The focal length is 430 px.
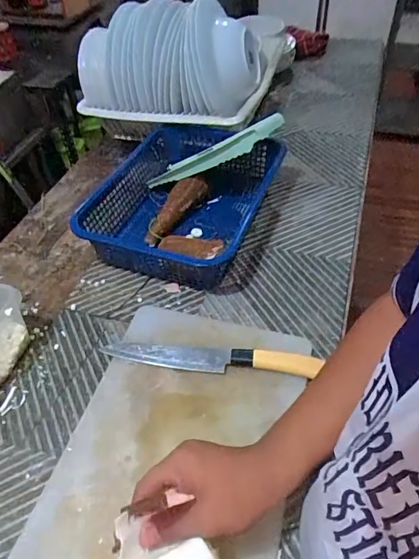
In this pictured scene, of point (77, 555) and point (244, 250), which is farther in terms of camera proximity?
point (244, 250)

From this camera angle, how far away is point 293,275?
0.662 meters

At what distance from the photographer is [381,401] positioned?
0.286 metres

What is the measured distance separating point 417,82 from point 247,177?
2.208 m

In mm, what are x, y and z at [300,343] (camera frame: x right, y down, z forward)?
(120, 85, 572)

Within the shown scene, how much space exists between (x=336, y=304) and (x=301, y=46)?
2.900 feet

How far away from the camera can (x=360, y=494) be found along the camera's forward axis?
0.281 meters

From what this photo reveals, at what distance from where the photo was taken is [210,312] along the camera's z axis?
62.0 cm

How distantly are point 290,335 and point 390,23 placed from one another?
91.02 inches

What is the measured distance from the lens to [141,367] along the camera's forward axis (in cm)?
55.7

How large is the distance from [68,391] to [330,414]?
325 millimetres

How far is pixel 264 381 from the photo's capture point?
529mm

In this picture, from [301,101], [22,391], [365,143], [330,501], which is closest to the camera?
[330,501]

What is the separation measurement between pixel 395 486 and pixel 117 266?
0.523 meters

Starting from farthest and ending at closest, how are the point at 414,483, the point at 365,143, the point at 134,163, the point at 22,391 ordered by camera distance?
the point at 365,143
the point at 134,163
the point at 22,391
the point at 414,483

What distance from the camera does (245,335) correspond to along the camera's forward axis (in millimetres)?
592

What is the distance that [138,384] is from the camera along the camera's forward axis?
1.782 ft

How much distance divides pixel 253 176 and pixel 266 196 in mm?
48

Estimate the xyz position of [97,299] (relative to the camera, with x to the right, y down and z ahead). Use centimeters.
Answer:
(-16.8, 3.0, 64.7)

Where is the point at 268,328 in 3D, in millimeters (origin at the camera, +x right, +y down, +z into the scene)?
(82, 67, 593)

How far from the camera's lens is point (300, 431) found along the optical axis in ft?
1.269

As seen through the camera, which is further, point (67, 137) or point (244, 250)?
point (67, 137)
